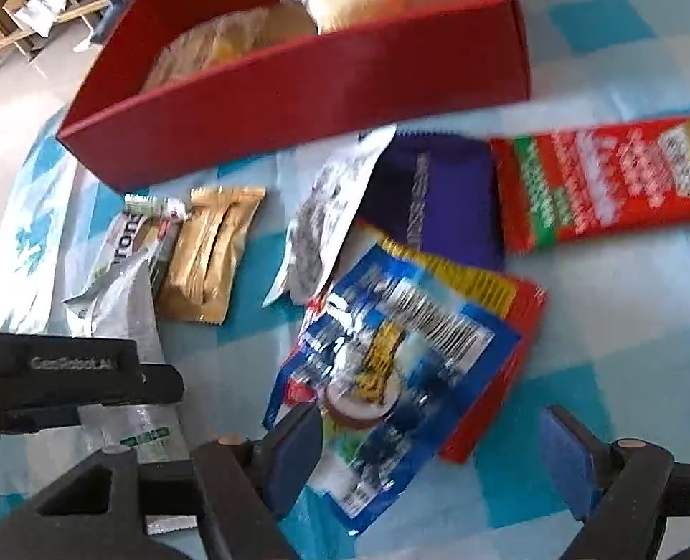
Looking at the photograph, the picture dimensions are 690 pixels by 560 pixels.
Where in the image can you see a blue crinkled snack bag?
(388, 358)

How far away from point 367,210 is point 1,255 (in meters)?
0.360

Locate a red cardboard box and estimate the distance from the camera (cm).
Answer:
[308,93], 26.6 cm

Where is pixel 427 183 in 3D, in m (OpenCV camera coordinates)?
(0.037, -0.044, 0.239)

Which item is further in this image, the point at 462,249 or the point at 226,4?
the point at 226,4

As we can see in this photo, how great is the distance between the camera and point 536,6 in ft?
0.956

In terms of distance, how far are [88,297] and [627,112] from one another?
29.9cm

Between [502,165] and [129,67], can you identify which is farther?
[129,67]

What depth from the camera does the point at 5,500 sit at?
0.935 ft

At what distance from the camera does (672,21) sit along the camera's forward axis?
0.249 m

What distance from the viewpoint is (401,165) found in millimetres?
248

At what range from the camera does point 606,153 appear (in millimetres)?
216

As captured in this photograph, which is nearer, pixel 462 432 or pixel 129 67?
pixel 462 432

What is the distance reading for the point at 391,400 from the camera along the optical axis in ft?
0.587

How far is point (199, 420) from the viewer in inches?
9.87

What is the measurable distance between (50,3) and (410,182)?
4.444 feet

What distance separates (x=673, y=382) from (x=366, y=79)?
0.198 m

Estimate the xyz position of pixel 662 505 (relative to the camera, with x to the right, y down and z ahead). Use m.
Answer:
(0.047, 0.035, 0.065)

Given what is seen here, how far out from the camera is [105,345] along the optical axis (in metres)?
0.176
